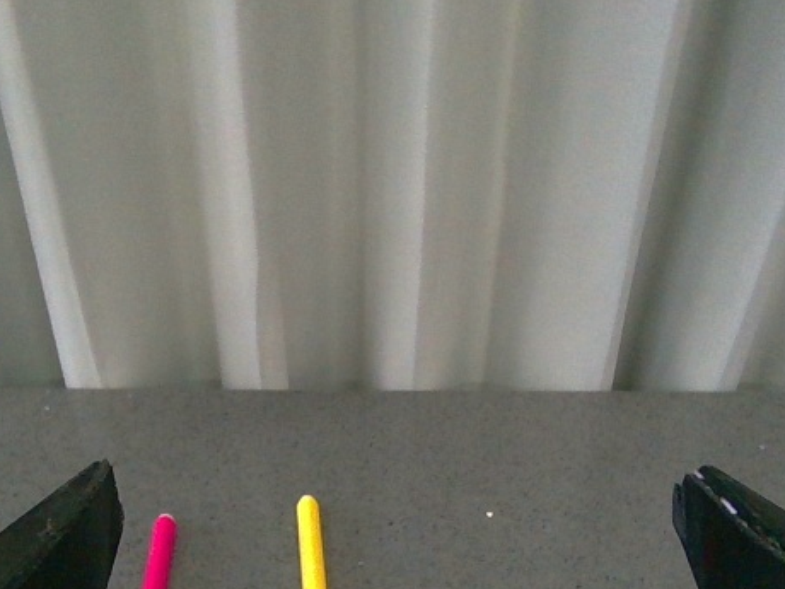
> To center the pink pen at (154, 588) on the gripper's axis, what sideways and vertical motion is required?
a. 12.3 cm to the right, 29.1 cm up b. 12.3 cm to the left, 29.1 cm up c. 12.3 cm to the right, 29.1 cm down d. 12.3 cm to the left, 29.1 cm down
d. 12.3 cm to the left, 29.1 cm down
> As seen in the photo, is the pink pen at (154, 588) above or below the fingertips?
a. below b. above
a. below
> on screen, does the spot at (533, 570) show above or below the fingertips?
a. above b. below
b. below
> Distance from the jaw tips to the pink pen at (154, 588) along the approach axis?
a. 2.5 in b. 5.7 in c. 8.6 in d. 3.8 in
c. 8.6 in
